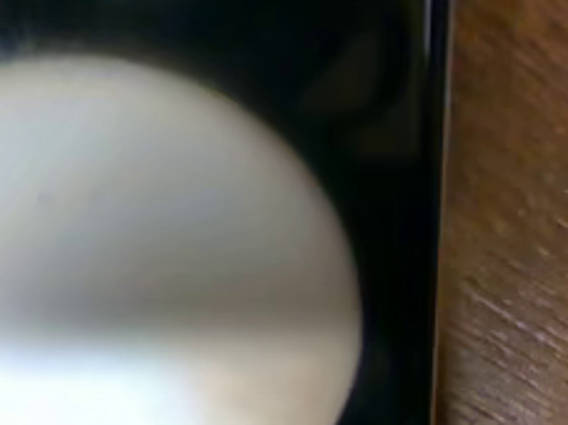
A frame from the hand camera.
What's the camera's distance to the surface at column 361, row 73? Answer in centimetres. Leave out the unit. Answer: 7
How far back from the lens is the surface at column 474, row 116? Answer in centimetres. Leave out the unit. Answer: 8
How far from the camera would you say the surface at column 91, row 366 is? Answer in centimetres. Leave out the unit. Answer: 8
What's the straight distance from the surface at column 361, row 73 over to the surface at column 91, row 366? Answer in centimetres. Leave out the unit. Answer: 4
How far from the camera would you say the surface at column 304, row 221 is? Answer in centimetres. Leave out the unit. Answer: 8
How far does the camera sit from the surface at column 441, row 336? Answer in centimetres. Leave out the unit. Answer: 9
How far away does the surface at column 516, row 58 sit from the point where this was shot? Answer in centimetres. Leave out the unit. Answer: 8
